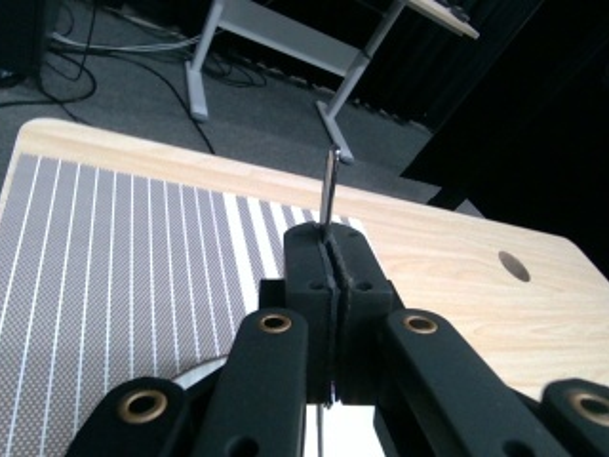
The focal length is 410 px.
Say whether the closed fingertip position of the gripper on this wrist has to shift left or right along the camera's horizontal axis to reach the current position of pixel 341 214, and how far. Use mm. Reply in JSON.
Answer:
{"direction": "right", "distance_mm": 34}

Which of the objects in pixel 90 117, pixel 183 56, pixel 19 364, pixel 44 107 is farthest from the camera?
pixel 183 56

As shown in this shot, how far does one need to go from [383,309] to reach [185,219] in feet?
0.856

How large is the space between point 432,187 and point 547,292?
1846 mm

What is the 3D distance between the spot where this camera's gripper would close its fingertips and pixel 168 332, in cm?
16.7

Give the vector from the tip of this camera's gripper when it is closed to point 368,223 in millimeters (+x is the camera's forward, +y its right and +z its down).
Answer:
(326, 63, -13)

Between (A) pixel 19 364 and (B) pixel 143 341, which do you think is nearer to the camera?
(A) pixel 19 364

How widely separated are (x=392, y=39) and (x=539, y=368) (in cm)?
232.1

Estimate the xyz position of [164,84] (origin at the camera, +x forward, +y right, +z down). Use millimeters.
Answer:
(1714, -592, -608)

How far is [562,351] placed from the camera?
0.457 m

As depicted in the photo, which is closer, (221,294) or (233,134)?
(221,294)

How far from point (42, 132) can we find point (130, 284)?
15.0cm

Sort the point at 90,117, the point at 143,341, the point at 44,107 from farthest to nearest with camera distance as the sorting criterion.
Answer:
the point at 90,117 > the point at 44,107 > the point at 143,341

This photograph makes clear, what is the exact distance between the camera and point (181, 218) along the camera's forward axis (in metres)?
0.314

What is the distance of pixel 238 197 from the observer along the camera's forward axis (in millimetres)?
365

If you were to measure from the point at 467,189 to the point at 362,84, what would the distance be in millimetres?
1106

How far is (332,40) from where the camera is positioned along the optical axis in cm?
198.5

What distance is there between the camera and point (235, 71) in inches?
83.54

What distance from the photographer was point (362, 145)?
225.8 centimetres

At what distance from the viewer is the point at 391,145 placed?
8.051 ft

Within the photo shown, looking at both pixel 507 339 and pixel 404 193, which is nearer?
pixel 507 339

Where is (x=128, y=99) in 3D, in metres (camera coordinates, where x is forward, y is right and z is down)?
(1.526, -0.667, -0.486)

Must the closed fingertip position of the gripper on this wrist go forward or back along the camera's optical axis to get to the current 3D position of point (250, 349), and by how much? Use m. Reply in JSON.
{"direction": "back", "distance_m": 0.050}

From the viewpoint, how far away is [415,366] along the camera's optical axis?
62 millimetres

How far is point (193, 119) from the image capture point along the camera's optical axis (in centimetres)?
164.5

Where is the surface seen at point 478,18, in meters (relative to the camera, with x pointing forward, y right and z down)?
(2.390, 0.988, -1.198)

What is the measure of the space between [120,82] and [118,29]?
454mm
